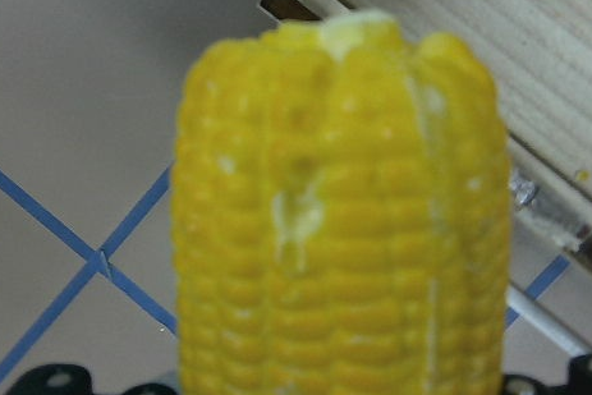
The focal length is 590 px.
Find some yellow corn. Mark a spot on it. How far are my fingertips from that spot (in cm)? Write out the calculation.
Where the fingertips would meet: pixel (318, 333), depth ~ 16.0 cm
Yellow corn: pixel (340, 202), depth ~ 8.6 cm
Forward = object depth - fingertip depth = 8.6 - 16.0 = -7.4 cm
Right of the fingertips ~ -0.2 cm
Down from the fingertips ~ -4.6 cm
Straight-line distance = sqrt(forward**2 + right**2 + down**2) = sqrt((-7.4)**2 + (-0.2)**2 + (-4.6)**2) = 8.7 cm
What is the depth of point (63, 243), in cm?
41.7
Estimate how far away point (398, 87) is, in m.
0.090
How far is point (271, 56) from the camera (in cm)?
9.6
